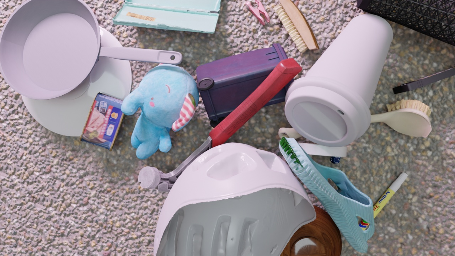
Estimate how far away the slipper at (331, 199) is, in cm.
52.9
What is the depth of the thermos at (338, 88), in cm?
53.4
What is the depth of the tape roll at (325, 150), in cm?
57.8
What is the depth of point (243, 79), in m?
0.529
